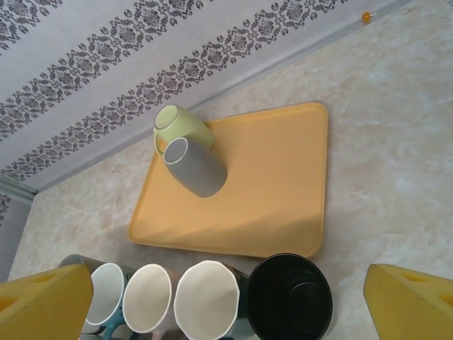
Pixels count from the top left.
### On a round trip from its current spot to the light blue mug and back, does the gripper's return leg head left in the camera view?
No.

### Which half of the photo could you skip when looking for the light blue mug, right or left?
Right.

